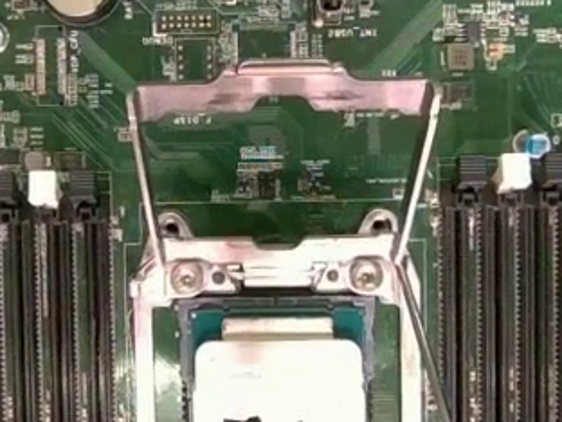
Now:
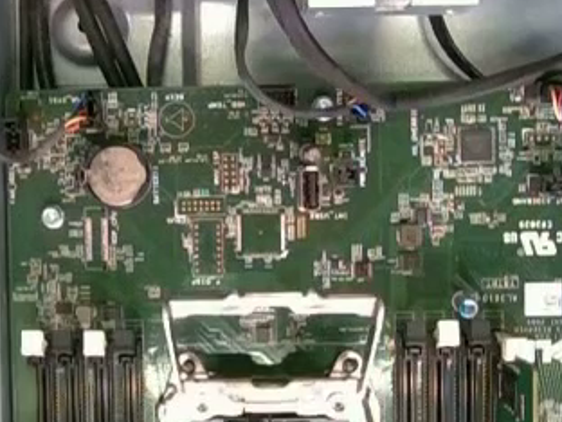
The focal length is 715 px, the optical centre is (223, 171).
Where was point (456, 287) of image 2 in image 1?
[519, 125]
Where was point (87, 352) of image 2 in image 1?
[35, 201]
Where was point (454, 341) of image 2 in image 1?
[523, 182]
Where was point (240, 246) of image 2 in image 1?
hidden
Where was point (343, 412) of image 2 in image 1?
[372, 285]
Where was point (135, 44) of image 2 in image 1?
out of view
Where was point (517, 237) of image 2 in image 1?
out of view
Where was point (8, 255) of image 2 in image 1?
out of view
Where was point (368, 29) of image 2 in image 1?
out of view
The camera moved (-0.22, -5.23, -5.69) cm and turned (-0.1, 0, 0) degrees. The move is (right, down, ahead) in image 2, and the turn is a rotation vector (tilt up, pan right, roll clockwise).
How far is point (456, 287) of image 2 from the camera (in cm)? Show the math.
In image 1: (519, 125)
Lens distortion: small
With the camera's turn undone = (519, 125) rotated by (0.1, 0, 0) degrees = (519, 124)
Disparity in y = 124 − 287 = -163 px
Pixels from centre = 124 − 171 = -47 px
Depth = (focal length × move down − pixels from centre × move ahead) ÷ disparity = (715 × (-5.23) − (-47) × (-5.69)) ÷ (-163) = (-3739.45 − 267.43) ÷ (-163) = -4006.88 ÷ (-163) = 24.6 cm
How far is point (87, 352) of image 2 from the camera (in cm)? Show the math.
In image 1: (35, 201)
Lens distortion: small
With the camera's turn undone = (35, 201) rotated by (0.1, 0, 0) degrees = (35, 200)
Disparity in y = 200 − 352 = -152 px
Pixels from centre = 200 − 171 = 29 px
Depth = (focal length × move down − pixels from centre × move ahead) ÷ disparity = (715 × (-5.23) − 29 × (-5.69)) ÷ (-152) = (-3739.45 − (-165.01)) ÷ (-152) = -3574.44 ÷ (-152) = 23.5 cm
